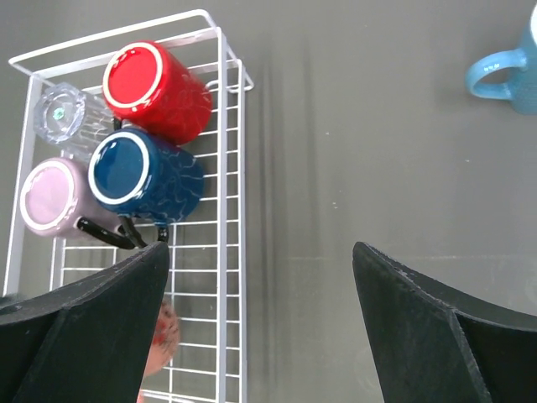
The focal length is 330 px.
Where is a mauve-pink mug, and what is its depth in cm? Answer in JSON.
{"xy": [59, 205], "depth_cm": 32.5}
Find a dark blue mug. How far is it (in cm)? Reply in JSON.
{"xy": [143, 176], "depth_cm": 29.8}
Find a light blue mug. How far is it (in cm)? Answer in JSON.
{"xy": [518, 90], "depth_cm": 29.0}
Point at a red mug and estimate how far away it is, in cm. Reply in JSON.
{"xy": [149, 90], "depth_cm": 31.2}
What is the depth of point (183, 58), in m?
0.472
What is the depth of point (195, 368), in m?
0.388
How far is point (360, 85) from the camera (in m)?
0.384
